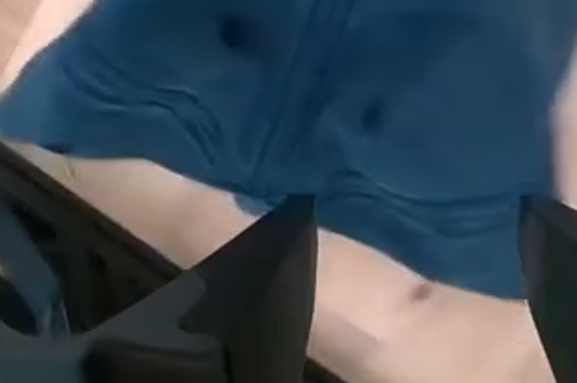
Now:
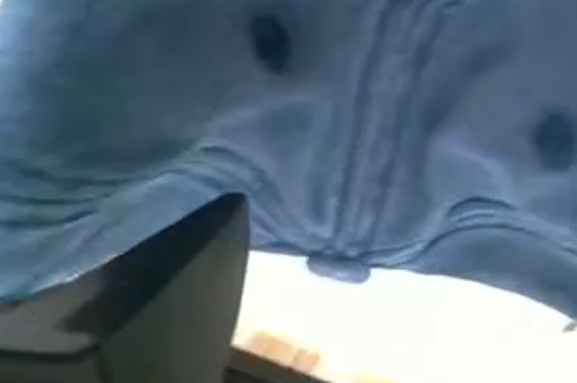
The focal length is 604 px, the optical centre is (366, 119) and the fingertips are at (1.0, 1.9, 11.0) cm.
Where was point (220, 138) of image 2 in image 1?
[195, 89]
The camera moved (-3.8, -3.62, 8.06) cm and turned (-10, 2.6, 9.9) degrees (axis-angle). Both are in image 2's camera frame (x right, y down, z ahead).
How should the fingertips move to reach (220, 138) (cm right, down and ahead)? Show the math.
Same point in image 1: (195, 89)
Lens distortion: small
Corrected for the turn = (195, 89) rotated by (10, -2.6, -9.9) degrees = (149, 14)
Parallax in y = 14 - 138 = -124 px
Pixels from centre = 14 - 119 = -105 px
Depth = (focal length * move down - pixels from centre * move ahead) / parallax = (604 * (-3.62) - (-105) * 8.06) / (-124) = (-2186.48 - (-846.3)) / (-124) = -1340.18 / (-124) = 10.8 cm
Right of the camera = (x - centre x) * depth / focal length = (220 - 366) * 10.8 / 604 = -2.6 cm
Down from the camera = (y - centre y) * depth / focal length = (138 - 119) * 10.8 / 604 = 0.3 cm
From the fingertips = (right, down, depth) - fingertips = (-2.6, 0.3, 10.8) - (1.0, 1.9, 11.0) = (-3.6, -1.6, -0.2) cm
Is that point where the fingertips would close? maybe
